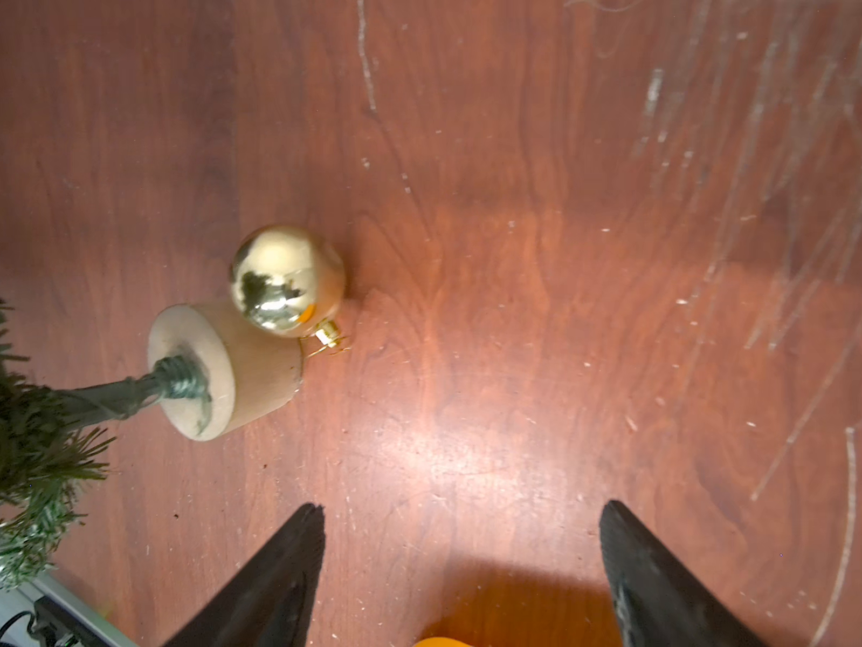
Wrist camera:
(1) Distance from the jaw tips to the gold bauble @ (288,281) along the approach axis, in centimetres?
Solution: 9.9 centimetres
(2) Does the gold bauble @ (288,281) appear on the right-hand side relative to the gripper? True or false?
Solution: false
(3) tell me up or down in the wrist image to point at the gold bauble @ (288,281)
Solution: up
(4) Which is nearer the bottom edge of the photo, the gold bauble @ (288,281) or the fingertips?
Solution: the fingertips
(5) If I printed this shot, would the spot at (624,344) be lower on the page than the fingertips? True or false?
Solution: false
